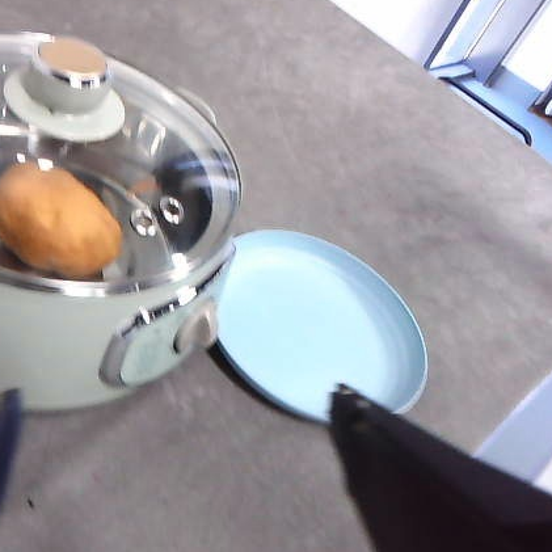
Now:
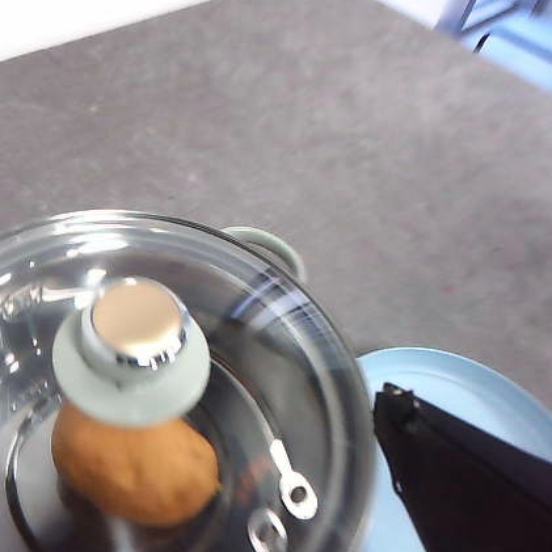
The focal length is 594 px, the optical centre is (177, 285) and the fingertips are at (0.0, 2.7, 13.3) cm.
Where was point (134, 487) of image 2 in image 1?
[52, 227]
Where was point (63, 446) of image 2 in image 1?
[0, 199]
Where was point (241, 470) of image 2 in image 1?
[136, 246]
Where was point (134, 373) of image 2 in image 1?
[64, 93]
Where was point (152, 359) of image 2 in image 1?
[79, 82]
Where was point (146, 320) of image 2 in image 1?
[79, 64]
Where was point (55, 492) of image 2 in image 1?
out of view
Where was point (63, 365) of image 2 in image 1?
[12, 95]
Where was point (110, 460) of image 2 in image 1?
[36, 204]
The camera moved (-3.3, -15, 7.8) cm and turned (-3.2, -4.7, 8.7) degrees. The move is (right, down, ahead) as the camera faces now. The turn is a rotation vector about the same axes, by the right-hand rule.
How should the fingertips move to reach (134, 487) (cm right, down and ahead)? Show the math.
Same point in image 1: (52, 227)
Lens distortion: small
Corrected for the turn = (52, 227) rotated by (3.2, 4.7, -8.7) degrees = (92, 210)
Disparity in y = 210 − 487 = -277 px
Pixels from centre = 210 − 285 = -75 px
Depth = (focal length × move down − pixels from centre × move ahead) / disparity = (594 × (-15) − (-75) × 7.8) / (-277) = (-8910 − (-585)) / (-277) = -8325 / (-277) = 30.1 cm
Right of the camera = (x − centre x) × depth / focal length = (134 − 177) × 30.1 / 594 = -2.2 cm
Down from the camera = (y − centre y) × depth / focal length = (487 − 285) × 30.1 / 594 = 10.2 cm
From the fingertips = (right, down, depth) − fingertips = (-2.2, 10.2, 30.1) − (0.0, 2.7, 13.3) = (-2.2, 7.5, 16.8) cm
Between the fingers? no
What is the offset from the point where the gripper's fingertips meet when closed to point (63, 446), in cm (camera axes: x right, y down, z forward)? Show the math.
Same point in image 1: (0, 199)
Lens distortion: small
Corrected for the turn = (0, 199) rotated by (3.2, 4.7, -8.7) degrees = (37, 191)
Disparity in y = 191 − 446 = -255 px
Pixels from centre = 191 − 285 = -94 px
Depth = (focal length × move down − pixels from centre × move ahead) / disparity = (594 × (-15) − (-94) × 7.8) / (-255) = (-8910 − (-733.2)) / (-255) = -8176.8 / (-255) = 32.1 cm
Right of the camera = (x − centre x) × depth / focal length = (63 − 177) × 32.1 / 594 = -6.2 cm
Down from the camera = (y − centre y) × depth / focal length = (446 − 285) × 32.1 / 594 = 8.7 cm
From the fingertips = (right, down, depth) − fingertips = (-6.2, 8.7, 32.1) − (0.0, 2.7, 13.3) = (-6.2, 6.0, 18.8) cm
Between the fingers? no
